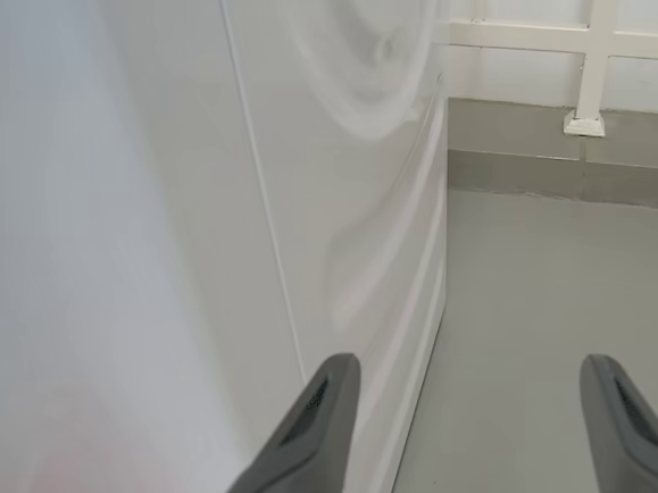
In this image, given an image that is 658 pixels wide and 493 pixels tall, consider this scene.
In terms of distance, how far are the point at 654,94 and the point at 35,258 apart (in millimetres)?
1230

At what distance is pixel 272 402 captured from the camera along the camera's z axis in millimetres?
235

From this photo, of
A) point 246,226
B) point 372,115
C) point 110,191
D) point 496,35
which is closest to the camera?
point 110,191

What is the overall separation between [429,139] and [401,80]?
131mm

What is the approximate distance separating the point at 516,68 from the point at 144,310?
1.11 m

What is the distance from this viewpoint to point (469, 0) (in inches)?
43.48

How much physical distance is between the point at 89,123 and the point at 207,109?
3.4cm

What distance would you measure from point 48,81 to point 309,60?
11.6 cm

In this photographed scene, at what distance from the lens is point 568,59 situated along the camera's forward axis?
1.09 meters

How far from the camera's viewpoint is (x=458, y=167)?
103.8 cm

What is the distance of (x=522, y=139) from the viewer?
104.6 cm

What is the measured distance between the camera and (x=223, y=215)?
195 millimetres

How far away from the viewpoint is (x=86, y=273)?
0.625ft

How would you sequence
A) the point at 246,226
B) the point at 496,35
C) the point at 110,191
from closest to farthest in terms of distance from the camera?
the point at 110,191
the point at 246,226
the point at 496,35

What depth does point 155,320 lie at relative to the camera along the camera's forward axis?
194 mm

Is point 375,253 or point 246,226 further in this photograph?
point 375,253

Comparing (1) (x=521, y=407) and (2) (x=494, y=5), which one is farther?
(2) (x=494, y=5)

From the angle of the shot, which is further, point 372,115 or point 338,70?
point 372,115

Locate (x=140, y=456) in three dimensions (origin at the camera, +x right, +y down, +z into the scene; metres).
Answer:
(-0.080, 0.090, 0.249)

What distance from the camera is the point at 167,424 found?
22.8cm

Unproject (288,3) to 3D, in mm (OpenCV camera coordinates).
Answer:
(-13, -87, 223)

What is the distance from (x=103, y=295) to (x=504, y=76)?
1.12 metres

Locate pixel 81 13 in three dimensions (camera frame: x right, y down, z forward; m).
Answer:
(-0.053, -0.051, 0.144)
